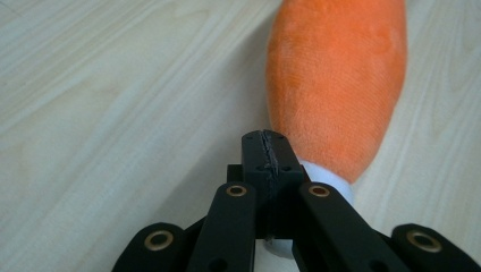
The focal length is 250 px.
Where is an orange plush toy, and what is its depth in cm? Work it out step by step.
Location: (337, 79)
Edges: (268, 101), (396, 101)
Apparent size = 396 - 268 = 128 px
Actual size ≈ 6.0 cm
Depth = focal length · actual size / apparent size = 250 · 6.0 / 128 = 11.7 cm
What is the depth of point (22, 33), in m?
0.15
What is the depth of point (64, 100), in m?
0.13
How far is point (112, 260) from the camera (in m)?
0.11
